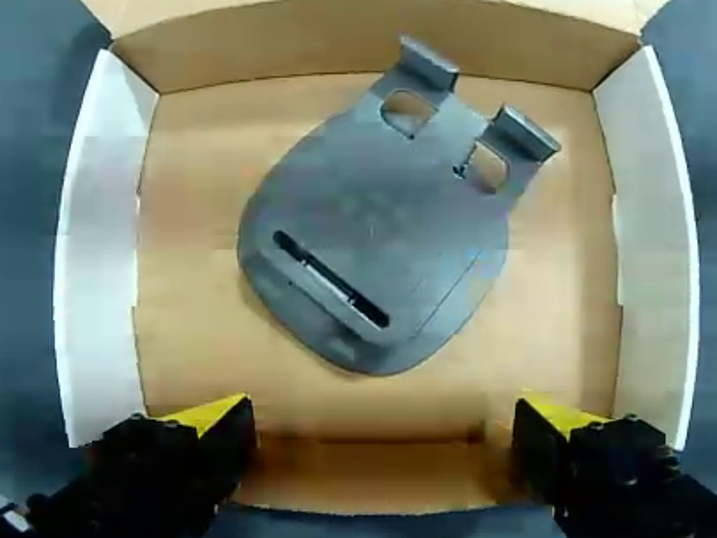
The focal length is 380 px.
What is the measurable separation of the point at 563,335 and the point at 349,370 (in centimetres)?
7.6

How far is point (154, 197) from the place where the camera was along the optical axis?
0.129 m

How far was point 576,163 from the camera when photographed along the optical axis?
0.121 metres

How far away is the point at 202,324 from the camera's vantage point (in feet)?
0.410

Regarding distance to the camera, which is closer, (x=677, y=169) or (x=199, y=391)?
(x=677, y=169)

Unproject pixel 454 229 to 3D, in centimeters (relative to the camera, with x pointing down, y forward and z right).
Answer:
(-1.2, 10.6, 2.8)

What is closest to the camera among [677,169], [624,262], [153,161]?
[677,169]

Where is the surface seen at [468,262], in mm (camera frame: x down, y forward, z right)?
(-2, 106, 32)

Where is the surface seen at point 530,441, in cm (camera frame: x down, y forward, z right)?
(4.9, 8.9, 4.7)

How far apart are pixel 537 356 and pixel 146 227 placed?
0.153 meters

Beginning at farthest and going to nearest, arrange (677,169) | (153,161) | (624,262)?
1. (153,161)
2. (624,262)
3. (677,169)

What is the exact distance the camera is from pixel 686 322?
78mm

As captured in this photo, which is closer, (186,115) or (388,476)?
(388,476)

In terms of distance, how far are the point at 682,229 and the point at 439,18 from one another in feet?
0.327

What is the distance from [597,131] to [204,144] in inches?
6.12

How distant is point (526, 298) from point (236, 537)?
0.481 ft

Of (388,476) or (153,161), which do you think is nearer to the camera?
(388,476)

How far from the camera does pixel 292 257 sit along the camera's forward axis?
0.111m

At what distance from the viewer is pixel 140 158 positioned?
0.423ft

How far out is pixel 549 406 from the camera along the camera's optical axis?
90mm

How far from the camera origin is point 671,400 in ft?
0.260

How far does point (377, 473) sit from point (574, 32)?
0.525 feet

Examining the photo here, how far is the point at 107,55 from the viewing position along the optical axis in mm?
95
